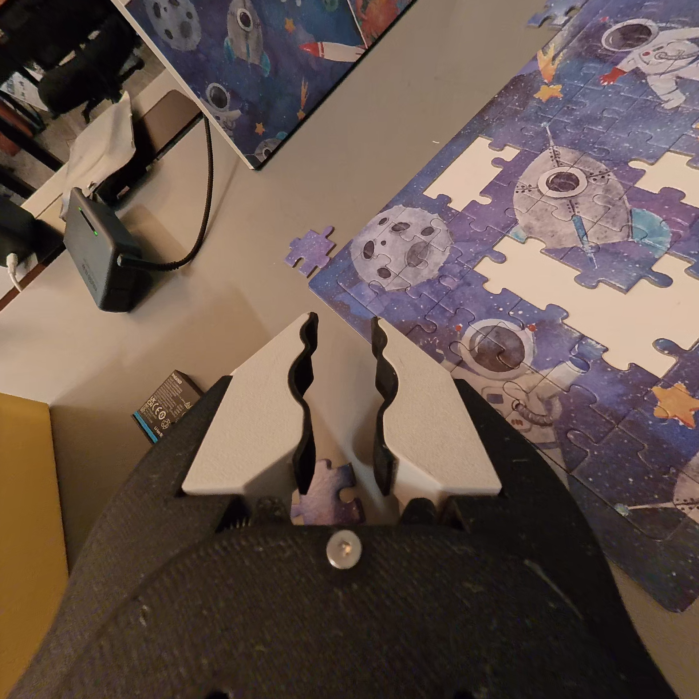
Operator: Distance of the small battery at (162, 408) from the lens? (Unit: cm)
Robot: 18.4 centimetres
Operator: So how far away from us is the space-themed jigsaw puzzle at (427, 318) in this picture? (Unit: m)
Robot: 0.161 metres
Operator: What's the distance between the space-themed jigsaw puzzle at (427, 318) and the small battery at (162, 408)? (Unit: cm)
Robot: 17.0 centimetres
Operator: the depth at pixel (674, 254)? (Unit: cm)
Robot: 13.3 centimetres
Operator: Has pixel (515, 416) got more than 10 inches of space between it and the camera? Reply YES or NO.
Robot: NO
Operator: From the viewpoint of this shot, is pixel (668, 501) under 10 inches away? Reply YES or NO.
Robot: YES
